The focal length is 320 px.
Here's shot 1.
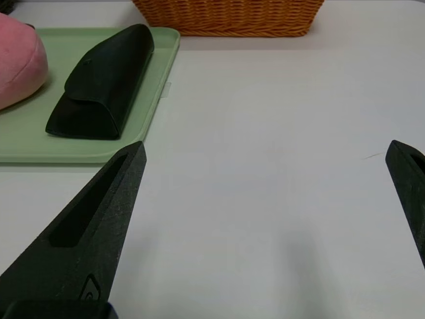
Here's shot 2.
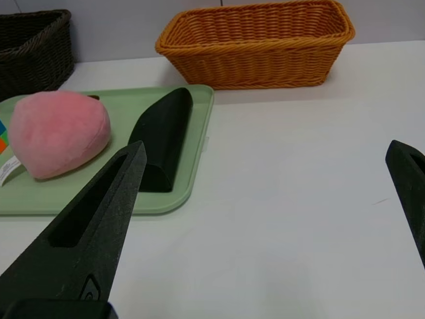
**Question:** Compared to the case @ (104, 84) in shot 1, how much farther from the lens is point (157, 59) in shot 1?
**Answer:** 4 inches.

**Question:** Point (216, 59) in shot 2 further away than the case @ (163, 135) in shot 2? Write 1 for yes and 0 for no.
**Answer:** 1

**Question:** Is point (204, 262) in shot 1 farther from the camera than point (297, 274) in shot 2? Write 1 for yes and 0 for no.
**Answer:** 0

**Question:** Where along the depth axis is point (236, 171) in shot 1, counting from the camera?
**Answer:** 10 inches.

